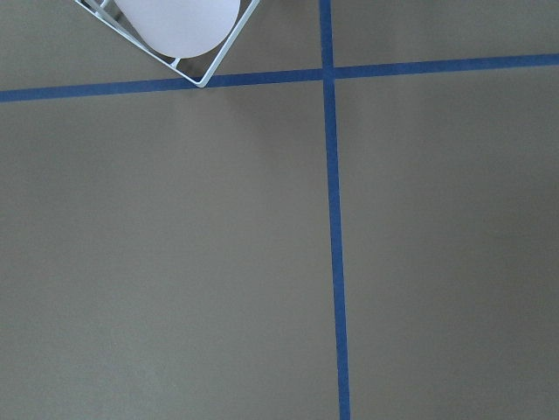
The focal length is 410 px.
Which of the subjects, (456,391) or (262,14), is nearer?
(262,14)

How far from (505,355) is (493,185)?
15.6 cm

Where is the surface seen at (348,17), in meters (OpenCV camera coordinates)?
(0.058, -0.167, 0.348)

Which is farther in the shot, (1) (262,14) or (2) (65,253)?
(2) (65,253)

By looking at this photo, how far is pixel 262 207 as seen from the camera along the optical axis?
14.35 inches

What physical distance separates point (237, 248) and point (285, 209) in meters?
0.056

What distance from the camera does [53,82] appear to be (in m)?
0.359

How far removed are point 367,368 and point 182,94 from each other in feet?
0.982

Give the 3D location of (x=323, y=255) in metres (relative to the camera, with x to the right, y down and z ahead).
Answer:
(0.039, 0.039, 0.367)

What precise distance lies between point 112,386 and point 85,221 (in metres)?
0.157

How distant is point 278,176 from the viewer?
1.186ft

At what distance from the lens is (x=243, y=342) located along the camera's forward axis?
375mm

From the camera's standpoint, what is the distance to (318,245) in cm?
36.6

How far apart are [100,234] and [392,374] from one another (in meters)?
0.297

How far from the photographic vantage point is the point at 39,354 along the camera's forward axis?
15.00 inches

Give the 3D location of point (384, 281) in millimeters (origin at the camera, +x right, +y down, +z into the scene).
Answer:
(95, 62, 368)

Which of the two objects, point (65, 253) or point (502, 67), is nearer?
point (502, 67)

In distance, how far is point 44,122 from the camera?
1.188 feet

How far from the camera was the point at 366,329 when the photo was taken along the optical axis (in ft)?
1.220

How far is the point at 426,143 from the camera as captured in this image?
356 millimetres

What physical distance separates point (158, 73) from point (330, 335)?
281 millimetres
